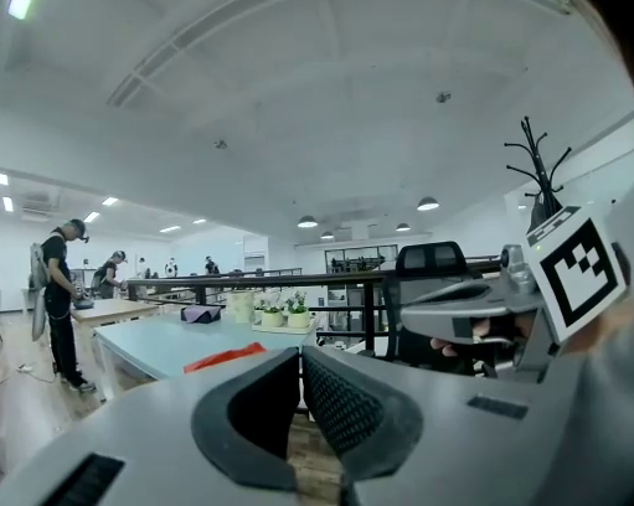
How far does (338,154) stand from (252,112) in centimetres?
185.5

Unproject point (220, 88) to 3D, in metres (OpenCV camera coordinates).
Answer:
(-1.284, -2.326, 1.909)

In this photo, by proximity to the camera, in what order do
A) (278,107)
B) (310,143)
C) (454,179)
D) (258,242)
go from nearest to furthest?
(278,107) < (310,143) < (454,179) < (258,242)

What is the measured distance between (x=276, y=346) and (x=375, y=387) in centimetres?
74.9

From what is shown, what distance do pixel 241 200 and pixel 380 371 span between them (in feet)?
14.482

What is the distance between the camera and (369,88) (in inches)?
87.68

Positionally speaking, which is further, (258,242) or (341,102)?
(258,242)

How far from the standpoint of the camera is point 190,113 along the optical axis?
213.3cm

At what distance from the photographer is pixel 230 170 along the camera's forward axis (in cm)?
338.7

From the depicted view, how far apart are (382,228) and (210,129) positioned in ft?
20.325

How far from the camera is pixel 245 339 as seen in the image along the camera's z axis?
2.551 ft

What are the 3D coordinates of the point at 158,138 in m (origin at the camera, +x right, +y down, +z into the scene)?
(-2.276, -1.723, 1.927)

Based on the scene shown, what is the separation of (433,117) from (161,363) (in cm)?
433.4

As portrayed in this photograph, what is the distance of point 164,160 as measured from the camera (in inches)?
83.36

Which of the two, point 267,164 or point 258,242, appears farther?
point 258,242

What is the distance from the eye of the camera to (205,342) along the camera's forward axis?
70.4 cm

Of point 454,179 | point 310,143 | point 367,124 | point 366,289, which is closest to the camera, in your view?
point 366,289

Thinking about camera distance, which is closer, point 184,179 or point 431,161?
point 184,179

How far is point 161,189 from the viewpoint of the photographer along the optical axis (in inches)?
86.61

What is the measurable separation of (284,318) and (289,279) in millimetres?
315

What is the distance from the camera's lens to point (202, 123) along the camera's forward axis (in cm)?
238.4

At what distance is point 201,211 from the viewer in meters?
3.047

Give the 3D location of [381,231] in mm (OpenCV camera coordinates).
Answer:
(2422, -813, 6900)
